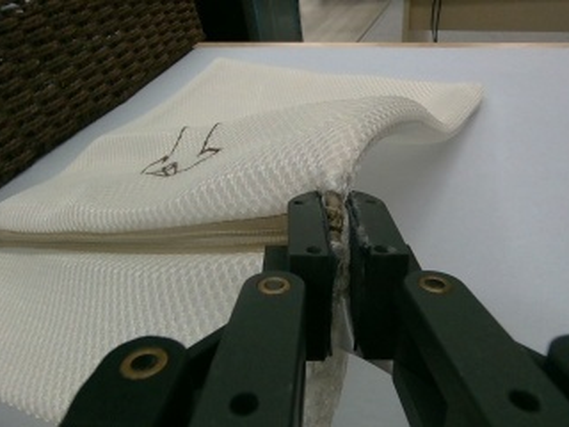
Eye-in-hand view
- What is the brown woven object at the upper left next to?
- The brown woven object is next to the white mesh bag.
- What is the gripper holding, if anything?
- The gripper is pinching the edge of a white mesh bag.
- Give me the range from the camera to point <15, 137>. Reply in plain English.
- About 0.34 metres.
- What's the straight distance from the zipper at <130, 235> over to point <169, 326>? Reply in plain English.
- Looks like 0.06 metres.
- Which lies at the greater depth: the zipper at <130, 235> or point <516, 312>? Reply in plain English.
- Farther: the zipper at <130, 235>
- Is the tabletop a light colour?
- Yes, it is light.
